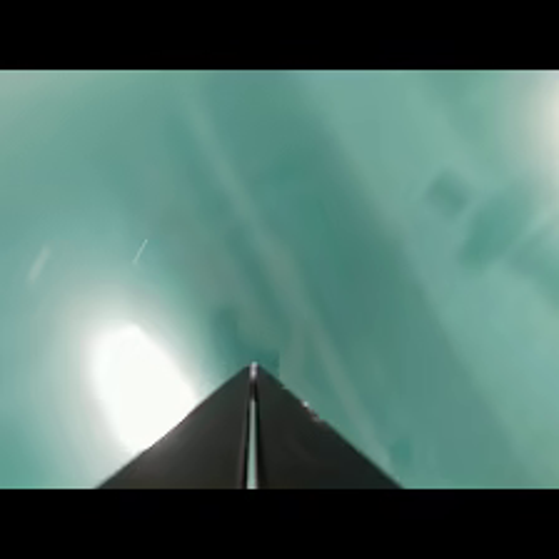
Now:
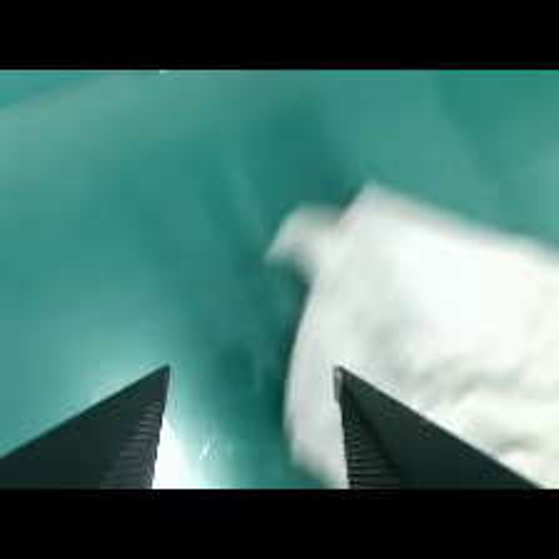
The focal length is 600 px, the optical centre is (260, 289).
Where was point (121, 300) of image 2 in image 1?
[61, 135]
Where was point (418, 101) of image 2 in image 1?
out of view
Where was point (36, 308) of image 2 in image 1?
out of view
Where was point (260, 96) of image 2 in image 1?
out of view
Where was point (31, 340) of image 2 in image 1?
out of view
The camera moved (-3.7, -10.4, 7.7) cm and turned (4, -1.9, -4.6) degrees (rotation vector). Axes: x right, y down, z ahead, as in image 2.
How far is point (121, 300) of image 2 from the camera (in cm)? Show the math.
Match in image 1: (61, 135)
Lens distortion: small
Without the rotation = (61, 135) rotated by (-4, 1.9, 4.6) degrees = (97, 166)
Shift in y = 166 - 300 = -134 px
Pixels from centre = 166 - 289 = -123 px
Depth = (focal length · move down - pixels from centre · move ahead) / shift = (600 · (-10.4) - (-123) · 7.7) / (-134) = (-6240 - (-947.1)) / (-134) = -5292.9 / (-134) = 39.5 cm
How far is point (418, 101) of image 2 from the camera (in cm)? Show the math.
Match in image 1: out of view, so can't triangulate
Depth ≈ 42.3 cm
